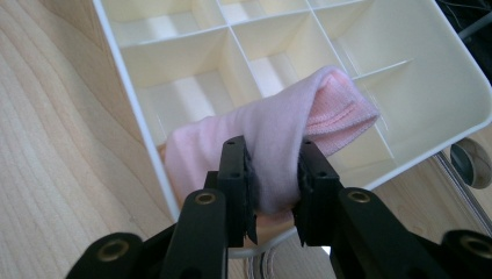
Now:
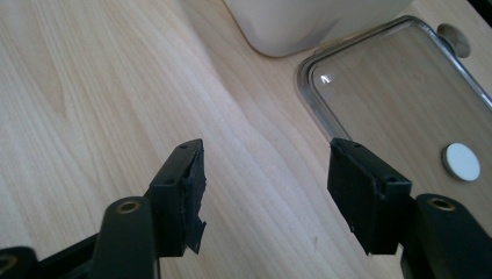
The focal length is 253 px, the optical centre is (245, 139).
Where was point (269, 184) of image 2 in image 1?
out of view
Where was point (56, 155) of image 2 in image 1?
out of view
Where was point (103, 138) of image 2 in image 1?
out of view
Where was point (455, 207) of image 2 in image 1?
on the gripper
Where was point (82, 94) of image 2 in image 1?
out of view
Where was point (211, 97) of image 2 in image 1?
out of view
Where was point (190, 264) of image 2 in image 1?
out of view
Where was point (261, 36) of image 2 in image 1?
hidden
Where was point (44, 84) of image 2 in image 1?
out of view
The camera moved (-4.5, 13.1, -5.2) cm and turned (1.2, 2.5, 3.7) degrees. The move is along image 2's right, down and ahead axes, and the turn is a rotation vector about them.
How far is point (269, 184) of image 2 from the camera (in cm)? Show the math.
Match in image 1: out of view, so can't triangulate
Estimated depth ≈ 17.8 cm
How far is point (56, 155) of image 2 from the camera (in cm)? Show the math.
Match in image 1: out of view, so can't triangulate
Estimated depth ≈ 14.9 cm
